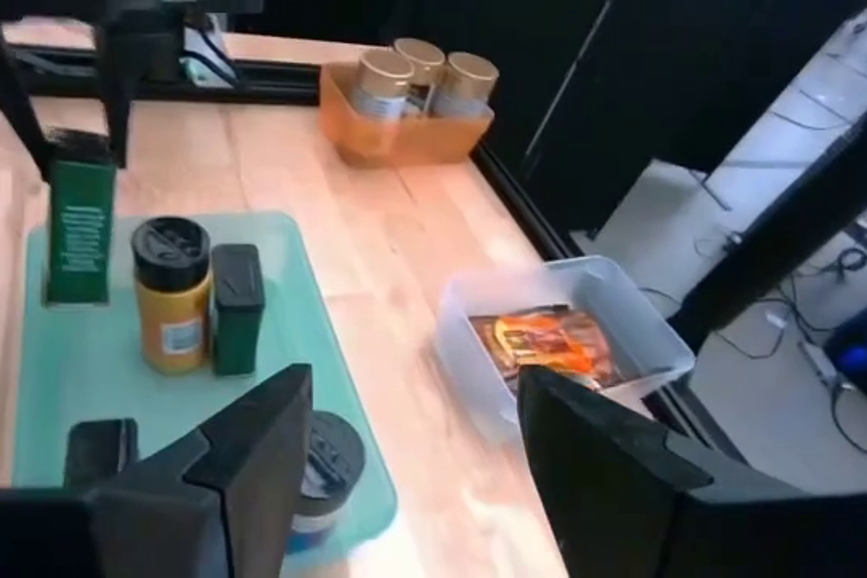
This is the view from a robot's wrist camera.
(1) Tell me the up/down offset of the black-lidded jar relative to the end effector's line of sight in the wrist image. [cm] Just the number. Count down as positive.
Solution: +10.0
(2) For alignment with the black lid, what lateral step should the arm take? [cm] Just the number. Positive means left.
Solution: +12.5
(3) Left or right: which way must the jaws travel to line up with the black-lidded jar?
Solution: left
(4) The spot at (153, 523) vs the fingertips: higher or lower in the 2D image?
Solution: Lower
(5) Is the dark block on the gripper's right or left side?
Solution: left
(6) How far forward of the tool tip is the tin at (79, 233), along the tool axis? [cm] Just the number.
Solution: 15.0
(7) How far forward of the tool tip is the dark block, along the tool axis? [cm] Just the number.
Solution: 20.3
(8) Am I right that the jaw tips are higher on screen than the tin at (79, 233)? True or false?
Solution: False
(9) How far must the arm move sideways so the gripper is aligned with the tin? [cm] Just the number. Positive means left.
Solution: +15.1
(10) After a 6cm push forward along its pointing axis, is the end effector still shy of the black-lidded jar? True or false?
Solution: True
